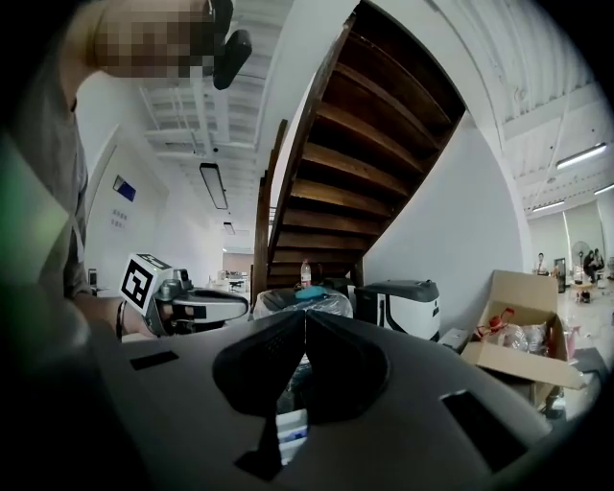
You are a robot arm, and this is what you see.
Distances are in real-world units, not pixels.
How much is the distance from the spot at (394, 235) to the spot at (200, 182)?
294 cm
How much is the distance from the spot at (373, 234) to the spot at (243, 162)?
189 cm
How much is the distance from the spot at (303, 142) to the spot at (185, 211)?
233 cm
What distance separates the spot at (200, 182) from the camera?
201 cm
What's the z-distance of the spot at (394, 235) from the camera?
148 cm
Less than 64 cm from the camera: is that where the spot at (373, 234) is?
No
